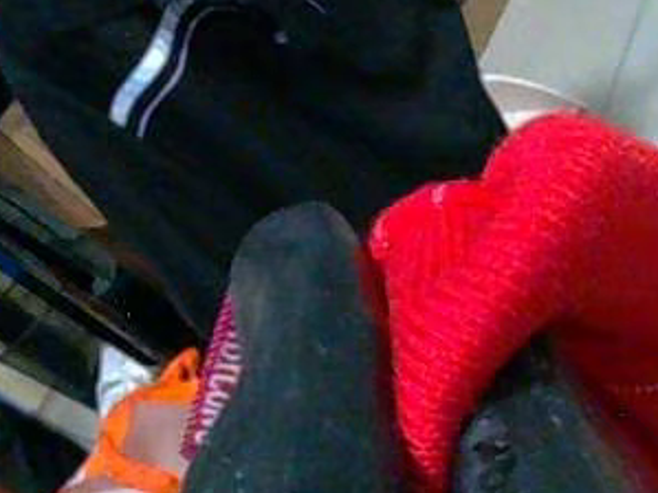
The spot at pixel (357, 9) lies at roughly 69.9cm from the camera.
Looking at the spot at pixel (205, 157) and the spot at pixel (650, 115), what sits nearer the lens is the spot at pixel (205, 157).
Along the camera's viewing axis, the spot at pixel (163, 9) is 60.7cm out.
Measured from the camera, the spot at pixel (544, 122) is 8.3cm away.
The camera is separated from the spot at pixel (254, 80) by 65.7cm.
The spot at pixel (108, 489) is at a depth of 109.8cm.
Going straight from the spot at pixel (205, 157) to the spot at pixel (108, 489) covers 61.6cm.
